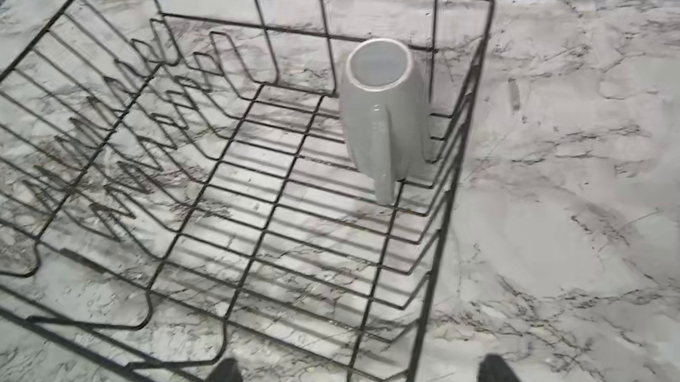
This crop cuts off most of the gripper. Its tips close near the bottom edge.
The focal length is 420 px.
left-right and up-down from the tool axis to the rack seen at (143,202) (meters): 0.222 left, 0.165 down
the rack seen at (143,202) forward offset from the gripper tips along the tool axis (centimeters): 31.0
